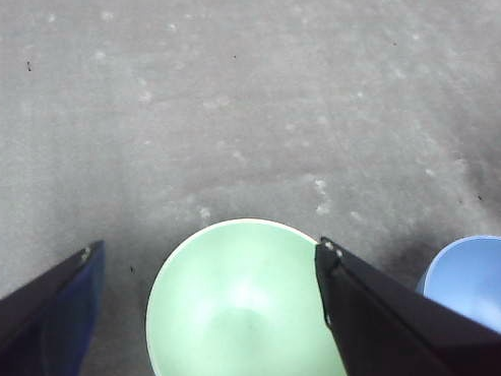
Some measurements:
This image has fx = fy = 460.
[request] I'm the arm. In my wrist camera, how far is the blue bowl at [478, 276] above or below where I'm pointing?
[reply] 6.2 inches down.
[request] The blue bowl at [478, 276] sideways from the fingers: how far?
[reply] 8.9 inches right.
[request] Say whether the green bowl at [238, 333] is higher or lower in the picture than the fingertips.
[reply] Lower.
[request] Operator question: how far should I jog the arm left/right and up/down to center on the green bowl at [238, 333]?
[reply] 0.8 inches right, 7.1 inches down.
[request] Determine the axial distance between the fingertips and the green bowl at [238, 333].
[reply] Approx. 6.9 inches.
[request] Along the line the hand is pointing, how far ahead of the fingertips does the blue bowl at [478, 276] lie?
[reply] Approx. 8.6 inches.
